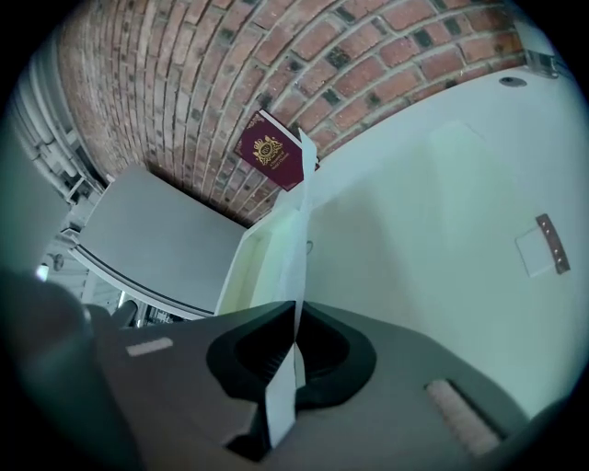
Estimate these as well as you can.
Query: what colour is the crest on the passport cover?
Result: Gold
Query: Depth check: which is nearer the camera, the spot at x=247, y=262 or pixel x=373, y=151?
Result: pixel x=373, y=151
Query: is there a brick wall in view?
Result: Yes, there's a brick wall at the top.
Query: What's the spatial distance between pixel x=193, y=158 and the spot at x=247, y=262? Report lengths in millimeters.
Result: 499
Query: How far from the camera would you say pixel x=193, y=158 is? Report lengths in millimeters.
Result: 463
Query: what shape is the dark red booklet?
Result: Rectangular
